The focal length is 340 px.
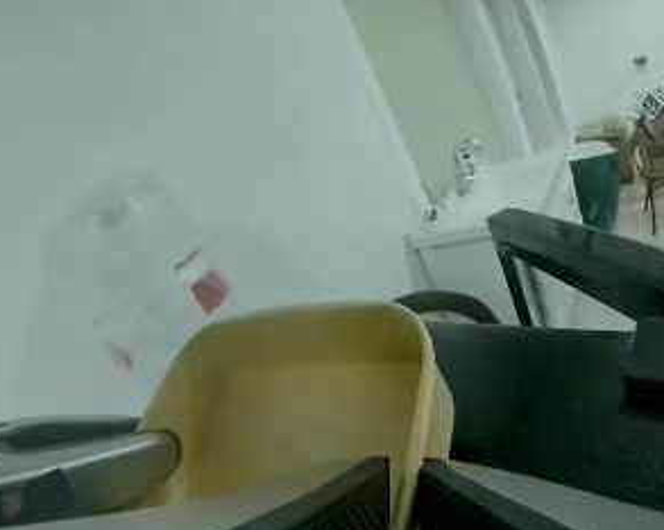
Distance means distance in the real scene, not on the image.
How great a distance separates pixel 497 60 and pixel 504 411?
114.29 inches

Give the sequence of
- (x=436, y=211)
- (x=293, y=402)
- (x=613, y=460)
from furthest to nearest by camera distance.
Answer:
(x=436, y=211) → (x=293, y=402) → (x=613, y=460)

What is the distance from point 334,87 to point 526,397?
4.031 ft

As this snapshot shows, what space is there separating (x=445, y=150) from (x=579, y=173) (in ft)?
2.730

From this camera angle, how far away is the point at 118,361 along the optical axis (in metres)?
0.559

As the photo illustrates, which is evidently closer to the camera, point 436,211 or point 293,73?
point 293,73

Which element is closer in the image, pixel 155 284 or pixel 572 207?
pixel 155 284

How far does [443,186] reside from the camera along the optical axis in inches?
67.75

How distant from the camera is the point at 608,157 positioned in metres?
1.621

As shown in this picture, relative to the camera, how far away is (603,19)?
3063 mm

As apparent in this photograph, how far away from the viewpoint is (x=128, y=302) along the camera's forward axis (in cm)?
55.3

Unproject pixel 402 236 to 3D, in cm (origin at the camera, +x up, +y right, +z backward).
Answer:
(11.1, 26.7, -130.3)

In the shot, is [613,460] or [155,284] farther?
[155,284]

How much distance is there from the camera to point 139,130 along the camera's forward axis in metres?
0.780

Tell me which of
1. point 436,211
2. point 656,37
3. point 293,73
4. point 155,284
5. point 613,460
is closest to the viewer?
point 613,460

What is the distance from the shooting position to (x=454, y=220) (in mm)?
1248

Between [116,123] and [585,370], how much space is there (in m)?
0.958

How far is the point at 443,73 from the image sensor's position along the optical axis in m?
1.939

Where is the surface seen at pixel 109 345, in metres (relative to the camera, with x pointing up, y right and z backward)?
(-0.128, -0.381, -0.552)

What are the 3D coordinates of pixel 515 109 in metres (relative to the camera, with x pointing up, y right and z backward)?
(1.268, 1.388, -2.333)

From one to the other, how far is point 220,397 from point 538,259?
30.4 cm

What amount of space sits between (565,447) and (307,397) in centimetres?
11.9

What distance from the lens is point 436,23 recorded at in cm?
198.5
